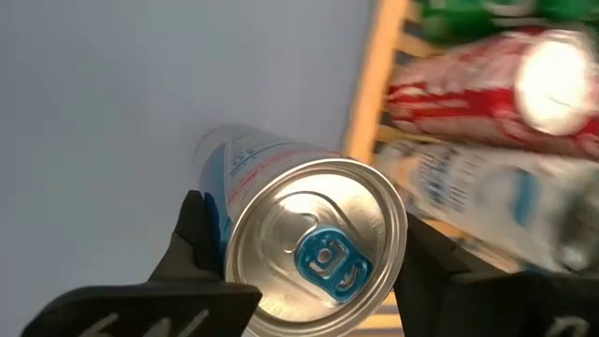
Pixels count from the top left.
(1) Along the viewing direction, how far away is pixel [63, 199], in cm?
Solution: 21.4 centimeters or so.
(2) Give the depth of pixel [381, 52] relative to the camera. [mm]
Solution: Looks like 250 millimeters.
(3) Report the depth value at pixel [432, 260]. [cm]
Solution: It's about 7.8 centimeters away.
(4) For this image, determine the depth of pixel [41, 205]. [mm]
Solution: That's 211 millimeters.
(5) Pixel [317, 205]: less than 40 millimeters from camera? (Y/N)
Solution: N
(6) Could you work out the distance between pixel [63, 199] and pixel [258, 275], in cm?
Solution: 20.6 centimeters
